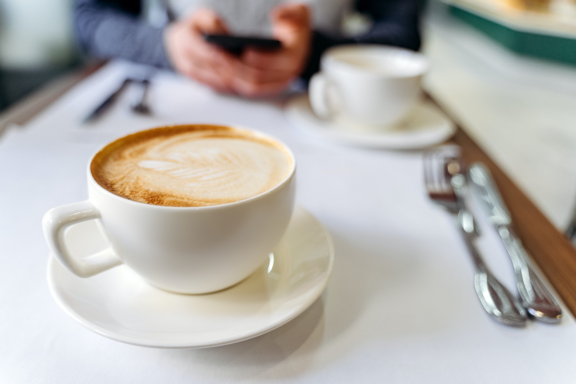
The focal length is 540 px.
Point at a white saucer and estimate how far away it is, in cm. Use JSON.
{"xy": [197, 313], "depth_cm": 26.6}
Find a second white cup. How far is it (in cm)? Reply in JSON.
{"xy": [367, 84], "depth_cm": 46.8}
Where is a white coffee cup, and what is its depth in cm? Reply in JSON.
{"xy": [178, 236], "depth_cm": 25.3}
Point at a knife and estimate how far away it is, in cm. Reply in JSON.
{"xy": [513, 247], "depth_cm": 33.2}
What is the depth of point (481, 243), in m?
0.346
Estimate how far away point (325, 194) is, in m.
0.400
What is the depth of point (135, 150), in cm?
31.1
